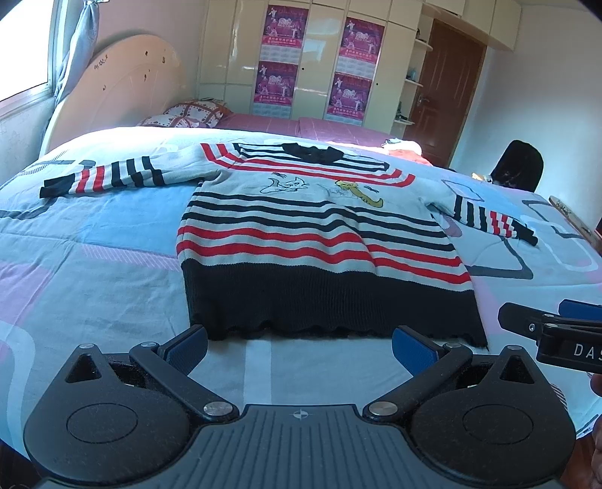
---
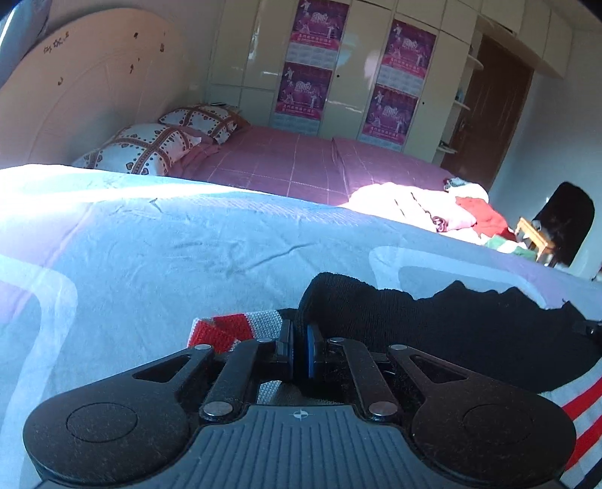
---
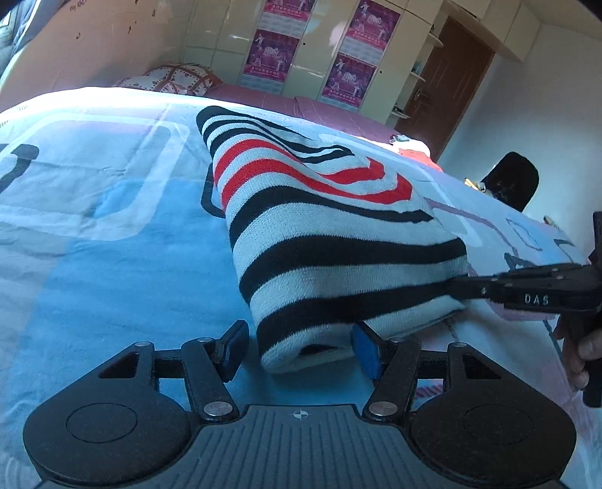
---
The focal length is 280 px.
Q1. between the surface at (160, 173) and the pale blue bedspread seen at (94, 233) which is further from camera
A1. The surface at (160, 173).

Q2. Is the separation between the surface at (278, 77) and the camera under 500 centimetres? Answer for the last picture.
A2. Yes.

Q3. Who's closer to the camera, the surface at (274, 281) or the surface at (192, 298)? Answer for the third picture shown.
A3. The surface at (274, 281).

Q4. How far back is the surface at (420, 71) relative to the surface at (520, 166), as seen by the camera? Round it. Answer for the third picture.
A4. 32 centimetres.

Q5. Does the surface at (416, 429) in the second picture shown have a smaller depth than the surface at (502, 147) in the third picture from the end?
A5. Yes.

